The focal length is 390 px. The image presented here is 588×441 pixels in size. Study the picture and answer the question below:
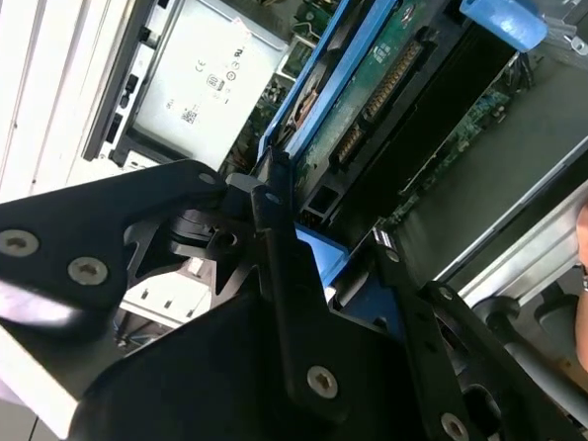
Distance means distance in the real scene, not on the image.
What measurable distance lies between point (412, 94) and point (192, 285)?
1.850 feet

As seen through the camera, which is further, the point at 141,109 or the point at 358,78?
the point at 141,109

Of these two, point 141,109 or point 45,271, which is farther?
point 141,109

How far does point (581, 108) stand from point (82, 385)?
409mm

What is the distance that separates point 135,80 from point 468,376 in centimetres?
27.7

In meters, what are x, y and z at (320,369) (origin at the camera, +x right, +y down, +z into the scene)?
(0.005, 0.025, 0.067)

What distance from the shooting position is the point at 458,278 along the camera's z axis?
0.377m

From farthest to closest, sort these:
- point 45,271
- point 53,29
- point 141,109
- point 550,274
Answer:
point 550,274 > point 53,29 > point 141,109 > point 45,271

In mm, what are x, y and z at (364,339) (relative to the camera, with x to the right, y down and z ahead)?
(15, 26, 86)

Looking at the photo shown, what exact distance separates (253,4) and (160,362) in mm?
339

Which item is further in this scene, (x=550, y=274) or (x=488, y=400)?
(x=550, y=274)

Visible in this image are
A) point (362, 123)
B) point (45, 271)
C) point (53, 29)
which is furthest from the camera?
point (53, 29)

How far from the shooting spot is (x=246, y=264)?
98 millimetres

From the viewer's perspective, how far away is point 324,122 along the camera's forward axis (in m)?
0.143

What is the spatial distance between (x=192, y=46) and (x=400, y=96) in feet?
0.695

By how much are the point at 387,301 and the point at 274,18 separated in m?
0.307

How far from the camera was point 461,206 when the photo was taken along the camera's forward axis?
419mm

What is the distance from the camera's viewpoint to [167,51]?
27.5 centimetres

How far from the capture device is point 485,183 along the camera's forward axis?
0.400 meters

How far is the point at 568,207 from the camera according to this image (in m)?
0.543

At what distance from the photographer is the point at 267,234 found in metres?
0.094

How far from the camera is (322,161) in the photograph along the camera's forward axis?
12.7 centimetres

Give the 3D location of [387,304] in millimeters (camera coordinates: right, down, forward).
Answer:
(24, 21, 102)
